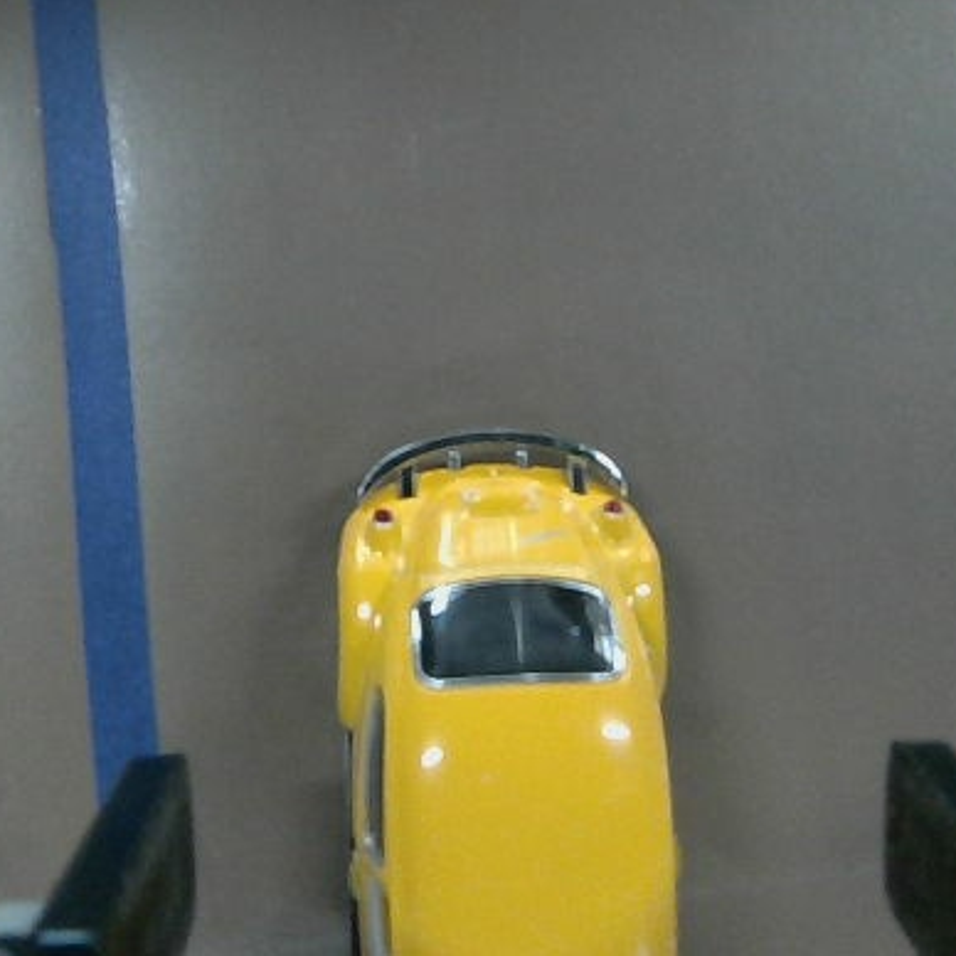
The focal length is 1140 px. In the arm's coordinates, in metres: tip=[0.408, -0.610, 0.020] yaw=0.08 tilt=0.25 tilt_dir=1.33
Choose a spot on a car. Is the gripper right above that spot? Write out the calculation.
Car: pixel (498, 560)
Going straight down, the gripper lands at: (532, 785)
Offset right in the image ≈ -0.005 m
Offset up in the image ≈ 0.030 m
Image right, in the arm's axes = (cos(yaw), sin(yaw)) = (cos(0.08), sin(0.08)) = (0.997, 0.080)
Image up, in the arm's axes = (-sin(yaw), cos(yaw)) = (-0.080, 0.997)
Move = offset right × image right + offset up × image up = -0.005 × (0.997, 0.080) + 0.030 × (-0.080, 0.997) = (-0.007, 0.030) m
Target = tip + move = (0.408, -0.610) + (-0.007, 0.030) = (0.401, -0.580) m
Length of the move = √((-0.007)² + 0.030²) = 0.031 m
Lined up (within 0.02 m)? 0.031 ≥ 0.02, so no
